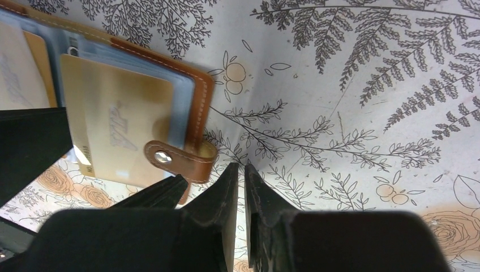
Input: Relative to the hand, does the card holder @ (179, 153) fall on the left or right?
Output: Left.
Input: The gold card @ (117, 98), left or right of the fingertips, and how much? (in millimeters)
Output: Left: 67 millimeters.
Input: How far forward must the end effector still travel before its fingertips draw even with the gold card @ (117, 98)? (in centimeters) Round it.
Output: 2 centimeters.
